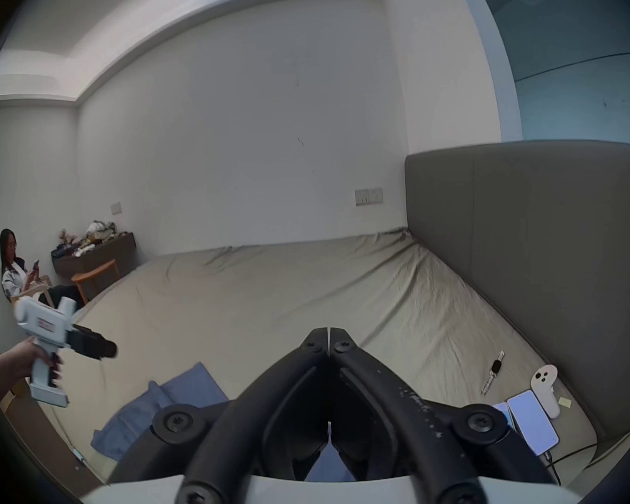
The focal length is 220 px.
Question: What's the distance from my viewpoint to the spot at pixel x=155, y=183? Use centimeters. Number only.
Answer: 135.8

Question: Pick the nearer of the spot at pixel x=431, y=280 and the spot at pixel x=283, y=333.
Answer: spot at pixel x=283, y=333

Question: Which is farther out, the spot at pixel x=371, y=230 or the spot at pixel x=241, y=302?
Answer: spot at pixel x=371, y=230

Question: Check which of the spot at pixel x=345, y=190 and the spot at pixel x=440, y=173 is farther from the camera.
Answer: spot at pixel x=345, y=190

